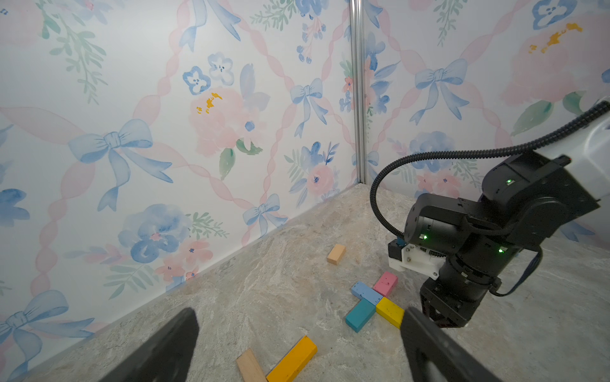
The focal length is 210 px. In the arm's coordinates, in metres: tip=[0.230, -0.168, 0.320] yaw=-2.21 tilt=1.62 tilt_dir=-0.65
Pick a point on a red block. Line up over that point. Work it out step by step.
Red block: at (388, 280)
Going straight down, the gripper lands: below the picture
Gap right in the picture ≈ 0.148 m
Gap up in the picture ≈ 0.288 m
Picture right, in the arm's axes = (cos(yaw), sin(yaw)) = (cos(-2.21), sin(-2.21)) = (-0.597, -0.803)
Picture up, in the arm's axes = (-sin(yaw), cos(yaw)) = (0.803, -0.597)
Move = gap right · picture right + gap up · picture up = 0.148 · (-0.597, -0.803) + 0.288 · (0.803, -0.597) = (0.143, -0.291) m
Target = tip + move = (0.230, -0.168) + (0.143, -0.291) = (0.373, -0.459) m
Length of the move = √(0.143² + (-0.291)²) = 0.324 m
Lined up before moving (within 0.02 m)? 0.324 ≥ 0.02, so no
